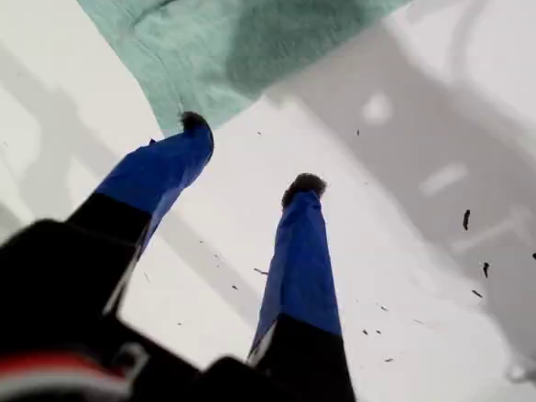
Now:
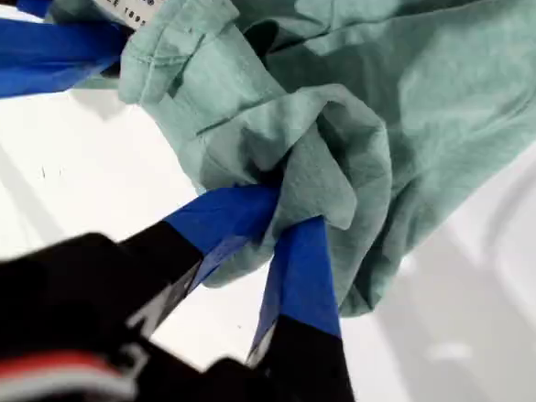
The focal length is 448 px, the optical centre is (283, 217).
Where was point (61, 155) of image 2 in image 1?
out of view
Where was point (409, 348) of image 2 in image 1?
[480, 98]
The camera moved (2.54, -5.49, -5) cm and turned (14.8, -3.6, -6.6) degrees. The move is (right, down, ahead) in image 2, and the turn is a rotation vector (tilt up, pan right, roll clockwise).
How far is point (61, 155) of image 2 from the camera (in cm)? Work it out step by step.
Same point in image 1: out of view, so can't triangulate
Depth ~ 30.8 cm
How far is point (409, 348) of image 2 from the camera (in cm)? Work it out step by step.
Same point in image 1: (480, 98)
Lens distortion: small
Without the rotation = (480, 98) rotated by (-14.8, 3.6, 6.6) degrees = (514, 239)
Disparity in y = 239 - 348 = -109 px
Pixels from centre = 239 - 217 = 22 px
Depth = (focal length * move down - pixels from centre * move ahead) / disparity = (448 * (-5.49) - 22 * (-5)) / (-109) = (-2459.52 - (-110)) / (-109) = -2349.52 / (-109) = 21.6 cm
